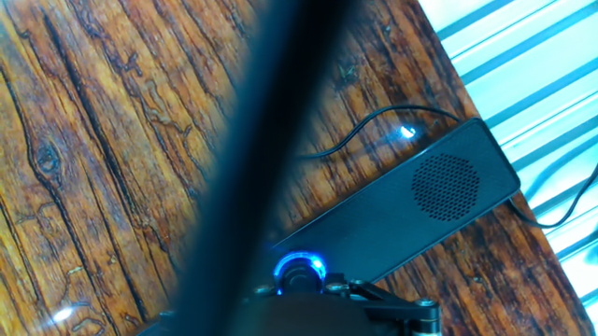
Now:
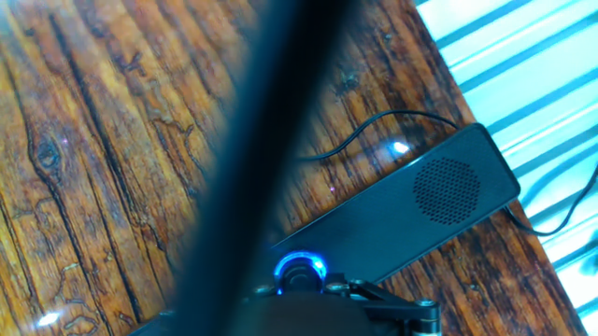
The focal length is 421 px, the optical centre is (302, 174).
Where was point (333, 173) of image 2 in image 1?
[333, 169]
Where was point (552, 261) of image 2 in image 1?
[556, 252]
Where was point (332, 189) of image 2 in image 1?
[332, 185]
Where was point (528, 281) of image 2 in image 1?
[532, 272]
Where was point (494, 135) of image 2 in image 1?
[495, 128]
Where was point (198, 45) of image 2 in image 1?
[194, 42]
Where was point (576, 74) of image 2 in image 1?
[578, 62]
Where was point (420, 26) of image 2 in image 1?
[421, 17]
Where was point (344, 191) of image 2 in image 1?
[345, 187]
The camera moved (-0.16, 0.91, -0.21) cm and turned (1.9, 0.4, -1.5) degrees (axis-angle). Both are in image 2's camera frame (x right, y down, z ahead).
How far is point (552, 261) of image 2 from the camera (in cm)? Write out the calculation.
Match in image 1: (556, 252)
Lens distortion: small
With the camera's turn undone = (556, 252) rotated by (-1.9, -0.4, 1.5) degrees = (551, 273)
Parallax in y = 273 − 261 = 12 px
Pixels from centre = 273 − 174 = 99 px
Depth = (focal length × move down − pixels from centre × move ahead) / parallax = (421 × 0.91 − 99 × (-0.21)) / 12 = (383.11 − (-20.79)) / 12 = 403.9 / 12 = 33.7 cm
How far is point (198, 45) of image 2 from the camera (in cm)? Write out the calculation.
Match in image 1: (194, 42)
Lens distortion: small
With the camera's turn undone = (194, 42) rotated by (-1.9, -0.4, 1.5) degrees = (195, 54)
Parallax in y = 54 − 45 = 9 px, too small to triangulate
Depth ≈ 33.7 cm
